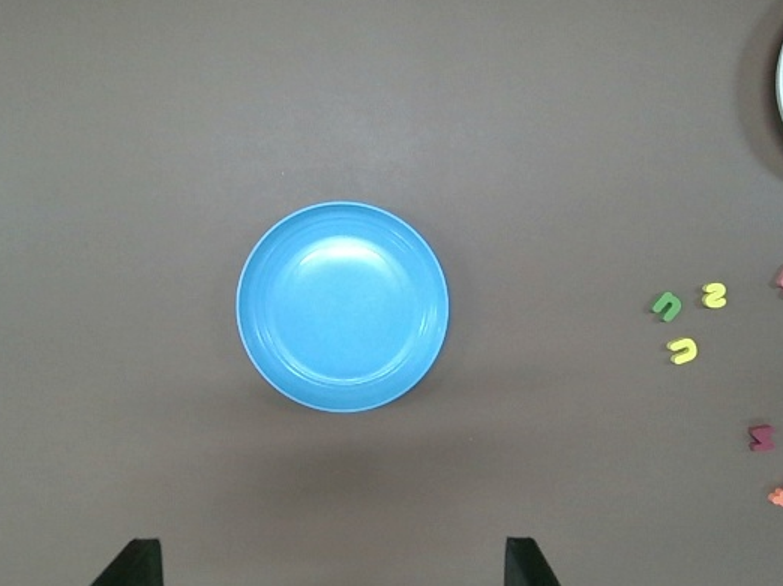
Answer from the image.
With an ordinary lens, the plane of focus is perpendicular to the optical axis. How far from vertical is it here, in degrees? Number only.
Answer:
85
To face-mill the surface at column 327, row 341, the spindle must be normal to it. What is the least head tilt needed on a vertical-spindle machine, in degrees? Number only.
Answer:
3
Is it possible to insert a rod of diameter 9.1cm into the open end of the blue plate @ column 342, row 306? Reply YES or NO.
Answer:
YES
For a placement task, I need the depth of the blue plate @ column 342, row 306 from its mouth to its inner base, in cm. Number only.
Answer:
1.9
